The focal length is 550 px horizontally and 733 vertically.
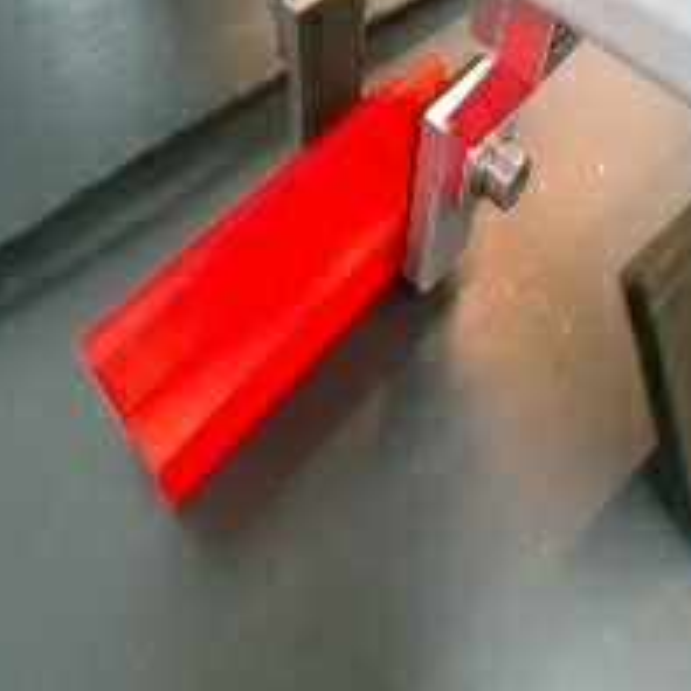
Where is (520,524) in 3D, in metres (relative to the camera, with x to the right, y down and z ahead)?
(0.037, 0.029, 0.119)

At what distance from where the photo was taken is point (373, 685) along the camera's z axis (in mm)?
106

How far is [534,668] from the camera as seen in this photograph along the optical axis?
0.106 m

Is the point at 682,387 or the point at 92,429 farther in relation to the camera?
the point at 92,429

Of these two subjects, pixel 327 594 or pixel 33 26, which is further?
pixel 33 26

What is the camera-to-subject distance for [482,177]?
0.120 metres

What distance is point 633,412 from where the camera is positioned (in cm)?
12.9

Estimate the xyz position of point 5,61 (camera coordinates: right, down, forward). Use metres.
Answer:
(-0.096, -0.060, 0.149)

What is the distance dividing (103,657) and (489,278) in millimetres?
113

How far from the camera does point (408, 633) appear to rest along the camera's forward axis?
110 millimetres

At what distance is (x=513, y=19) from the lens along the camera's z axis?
0.362 ft

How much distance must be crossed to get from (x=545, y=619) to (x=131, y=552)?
0.284 feet

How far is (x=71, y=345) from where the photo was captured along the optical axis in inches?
5.74

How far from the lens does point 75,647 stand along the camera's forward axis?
0.365 feet

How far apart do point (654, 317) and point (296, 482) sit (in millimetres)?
77

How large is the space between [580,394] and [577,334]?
1.4 cm

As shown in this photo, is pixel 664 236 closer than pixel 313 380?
Yes

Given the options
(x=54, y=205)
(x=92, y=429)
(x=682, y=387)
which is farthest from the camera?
(x=54, y=205)

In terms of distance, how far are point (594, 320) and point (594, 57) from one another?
0.092m

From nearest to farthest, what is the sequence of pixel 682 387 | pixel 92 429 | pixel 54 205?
pixel 682 387
pixel 92 429
pixel 54 205

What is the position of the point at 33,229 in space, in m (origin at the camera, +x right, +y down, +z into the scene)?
(-0.090, -0.025, 0.155)

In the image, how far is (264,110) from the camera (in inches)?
7.35

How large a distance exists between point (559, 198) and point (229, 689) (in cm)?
13.1
